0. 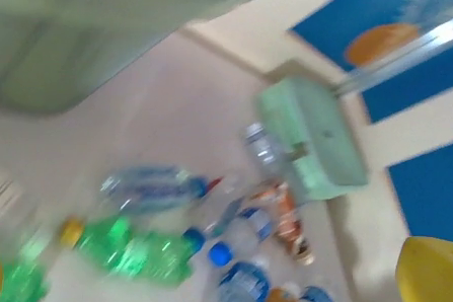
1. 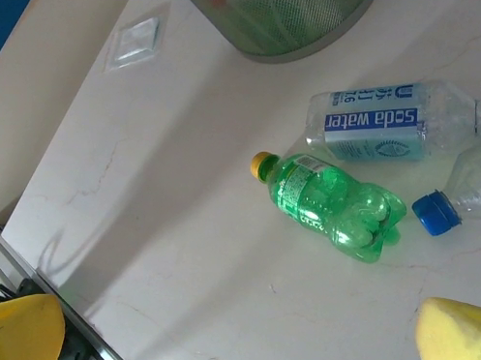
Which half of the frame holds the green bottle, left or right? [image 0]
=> left
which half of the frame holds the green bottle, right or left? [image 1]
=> right
